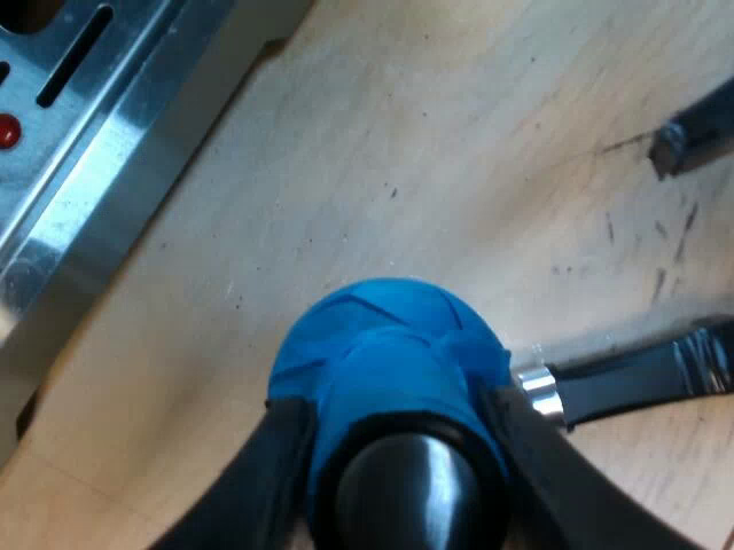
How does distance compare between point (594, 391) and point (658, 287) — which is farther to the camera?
point (658, 287)

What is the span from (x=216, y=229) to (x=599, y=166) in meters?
0.15

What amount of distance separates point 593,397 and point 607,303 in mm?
43

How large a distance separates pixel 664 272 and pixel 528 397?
0.257ft

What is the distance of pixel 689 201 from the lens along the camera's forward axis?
0.898 feet

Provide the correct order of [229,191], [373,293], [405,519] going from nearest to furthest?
1. [405,519]
2. [373,293]
3. [229,191]

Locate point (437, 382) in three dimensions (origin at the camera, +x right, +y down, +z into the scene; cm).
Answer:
(0.9, 1.3, 10.0)

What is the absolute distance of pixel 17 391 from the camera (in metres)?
0.22

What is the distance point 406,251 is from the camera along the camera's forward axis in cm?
26.5

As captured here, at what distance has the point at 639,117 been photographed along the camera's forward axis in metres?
0.28

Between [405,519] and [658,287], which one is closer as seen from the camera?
[405,519]

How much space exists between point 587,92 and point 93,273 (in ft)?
0.64

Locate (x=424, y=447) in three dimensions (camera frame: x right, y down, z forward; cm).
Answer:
(0.6, 1.9, 8.4)

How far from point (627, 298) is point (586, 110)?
76mm

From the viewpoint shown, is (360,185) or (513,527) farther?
(360,185)

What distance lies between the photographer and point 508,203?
269mm

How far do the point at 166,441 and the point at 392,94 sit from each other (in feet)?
0.51

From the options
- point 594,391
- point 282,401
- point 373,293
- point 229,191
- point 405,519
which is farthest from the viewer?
point 229,191

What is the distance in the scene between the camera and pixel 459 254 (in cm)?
26.6

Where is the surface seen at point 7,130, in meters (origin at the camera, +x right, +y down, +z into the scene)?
(-0.108, -0.047, 0.204)

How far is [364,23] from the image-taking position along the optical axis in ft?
0.90

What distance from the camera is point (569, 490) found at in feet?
0.27

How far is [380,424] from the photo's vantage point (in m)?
0.09
